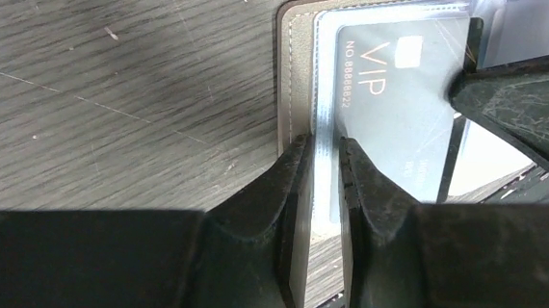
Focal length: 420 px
What side-to-side motion aligns the claw with the grey credit card at pixel <400, 59> (centimetres)?
Answer:
right: 2.8
How far in front of the end effector tip, along its axis, is the grey credit card at pixel <400, 59> (centimetres)? Just the number.
Answer:
2.5
